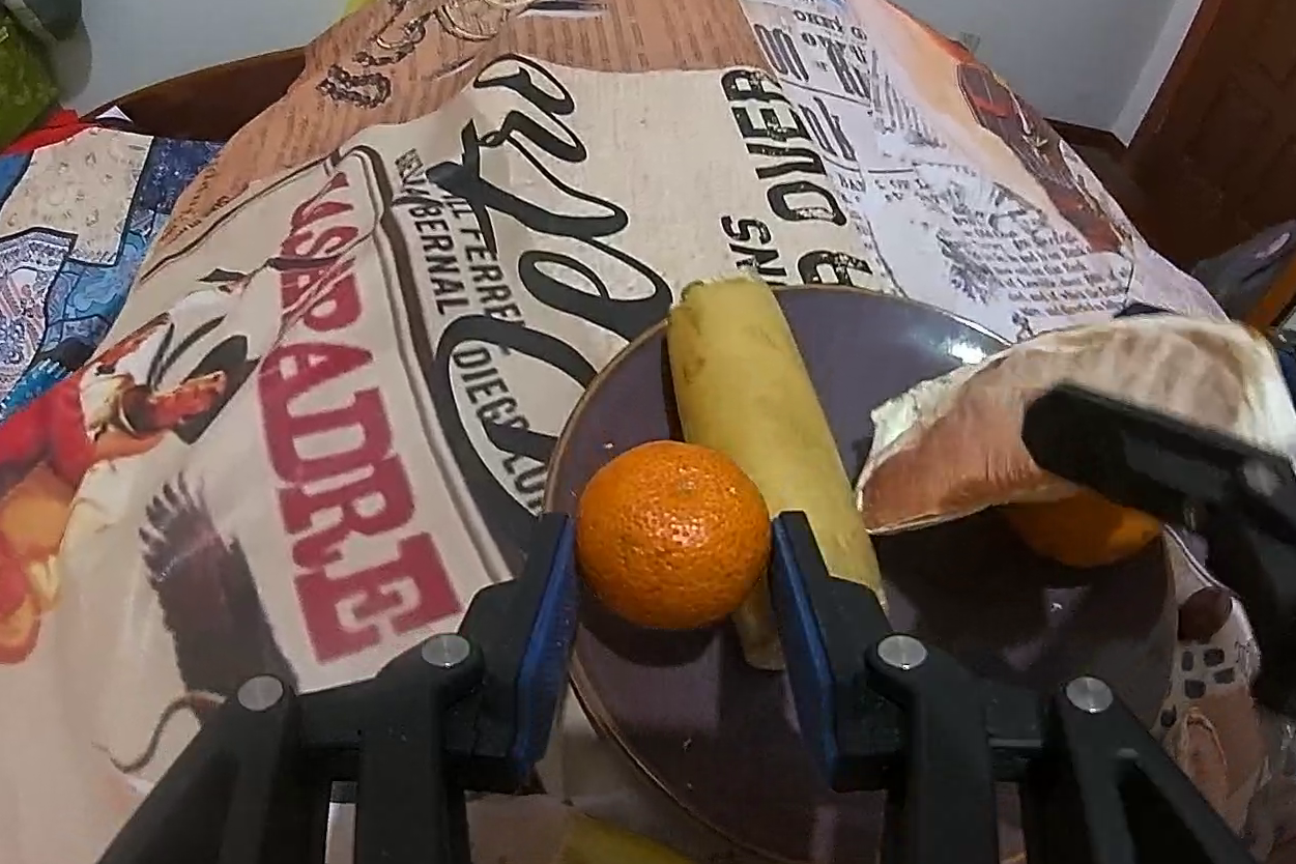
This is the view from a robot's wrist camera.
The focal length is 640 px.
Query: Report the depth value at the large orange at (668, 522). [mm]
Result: Around 108 millimetres
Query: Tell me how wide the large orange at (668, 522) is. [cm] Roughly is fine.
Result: Around 4 centimetres
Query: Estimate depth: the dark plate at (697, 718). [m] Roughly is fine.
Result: Around 0.13 metres
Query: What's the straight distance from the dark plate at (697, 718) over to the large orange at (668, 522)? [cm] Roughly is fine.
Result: Around 6 centimetres
